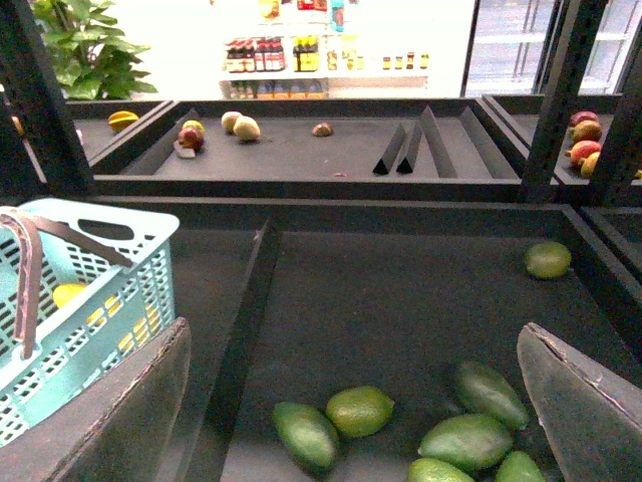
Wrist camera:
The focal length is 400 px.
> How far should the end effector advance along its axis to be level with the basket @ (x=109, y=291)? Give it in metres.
Approximately 0.288 metres.
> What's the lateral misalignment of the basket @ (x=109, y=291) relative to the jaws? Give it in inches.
9.8 inches left.
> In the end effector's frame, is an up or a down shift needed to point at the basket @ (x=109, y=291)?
Down.
